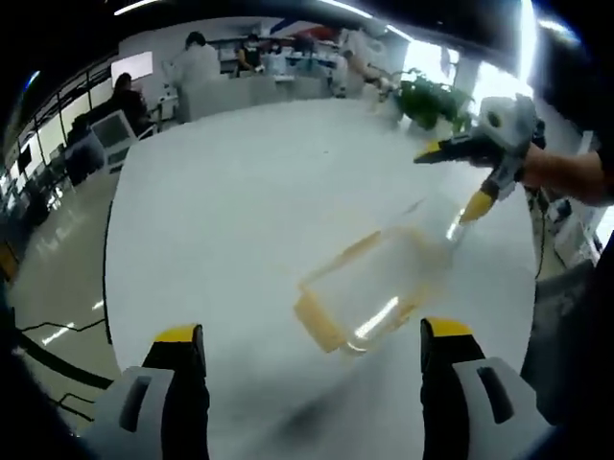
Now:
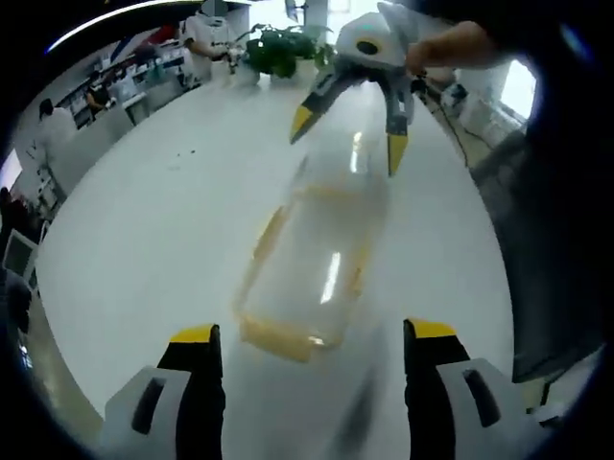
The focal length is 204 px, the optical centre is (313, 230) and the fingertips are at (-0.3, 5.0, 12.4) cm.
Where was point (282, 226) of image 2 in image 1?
[374, 245]
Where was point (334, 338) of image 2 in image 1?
[364, 347]
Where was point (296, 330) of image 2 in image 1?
[339, 324]
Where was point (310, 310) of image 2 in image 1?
[359, 316]
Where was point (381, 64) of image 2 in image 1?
[501, 140]
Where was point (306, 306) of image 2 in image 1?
[359, 311]
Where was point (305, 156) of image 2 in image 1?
[416, 204]
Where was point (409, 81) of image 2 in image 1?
[517, 165]
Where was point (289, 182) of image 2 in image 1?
[396, 216]
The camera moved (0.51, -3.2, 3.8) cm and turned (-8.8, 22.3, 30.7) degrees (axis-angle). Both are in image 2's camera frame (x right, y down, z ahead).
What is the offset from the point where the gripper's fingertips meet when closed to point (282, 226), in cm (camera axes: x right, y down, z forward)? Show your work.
Same point in image 1: (374, 245)
Lens distortion: small
Corrected for the turn = (374, 245) rotated by (8.8, -22.3, -30.7) degrees = (287, 203)
Parallax in y = 203 - 226 = -23 px
Pixels from centre = 203 - 230 = -27 px
Depth = (focal length · move down - pixels from centre · move ahead) / parallax = (204 · (-3.2) - (-27) · 3.8) / (-23) = (-652.8 - (-102.6)) / (-23) = -550.2 / (-23) = 23.9 cm
Right of the camera = (x - centre x) · depth / focal length = (282 - 313) · 23.9 / 204 = -3.6 cm
Down from the camera = (y - centre y) · depth / focal length = (226 - 230) · 23.9 / 204 = -0.5 cm
Offset = (right, down, depth) - fingertips = (-3.6, -0.5, 23.9) - (-0.3, 5.0, 12.4) = (-3.3, -5.5, 11.5) cm
Would closing now pinch that exact spot? no
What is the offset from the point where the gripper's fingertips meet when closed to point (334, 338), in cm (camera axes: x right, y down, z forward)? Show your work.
Same point in image 1: (364, 347)
Lens distortion: large, but it mostly cancels out here
Corrected for the turn = (364, 347) rotated by (8.8, -22.3, -30.7) degrees = (325, 287)
Parallax in y = 287 - 338 = -51 px
Pixels from centre = 287 - 230 = 57 px
Depth = (focal length · move down - pixels from centre · move ahead) / parallax = (204 · (-3.2) - 57 · 3.8) / (-51) = (-652.8 - 216.6) / (-51) = -869.4 / (-51) = 17.0 cm
Right of the camera ≈ 2.0 cm
Down from the camera ≈ 10.1 cm
Offset = (right, down, depth) - fingertips = (2.0, 10.1, 17.0) - (-0.3, 5.0, 12.4) = (2.3, 5.1, 4.6) cm
Would closing now pinch that exact spot? no
